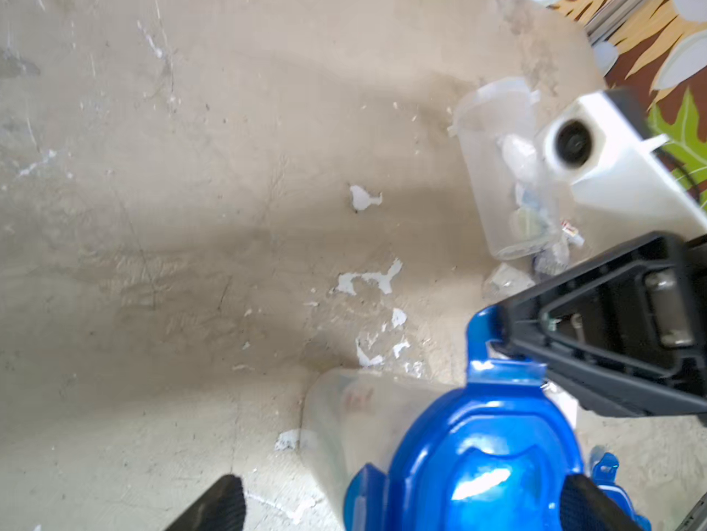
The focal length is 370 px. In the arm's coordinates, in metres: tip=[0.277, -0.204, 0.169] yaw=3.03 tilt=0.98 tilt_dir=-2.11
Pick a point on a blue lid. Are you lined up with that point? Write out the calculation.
Blue lid: pixel (477, 509)
Spot straight below the gripper: (375, 490)
Error right in the image ≈ 0.032 m
Error up in the image ≈ -0.006 m
Image right, in the arm's axes = (cos(yaw), sin(yaw)) = (cos(3.03), sin(3.03)) = (-0.994, 0.111)
Image up, in the arm's axes = (-sin(yaw), cos(yaw)) = (-0.111, -0.994)
Move = error right * image right + error up * image up = 0.032 * (-0.994, 0.111) + (-0.006) * (-0.111, -0.994) = (-0.031, 0.010) m
Target = tip + move = (0.277, -0.204) + (-0.031, 0.010) = (0.246, -0.194) m
Length of the move = sqrt((-0.031)^2 + 0.010^2) = 0.033 m
Lined up (within 0.02 m)? 0.033 >= 0.02, so no
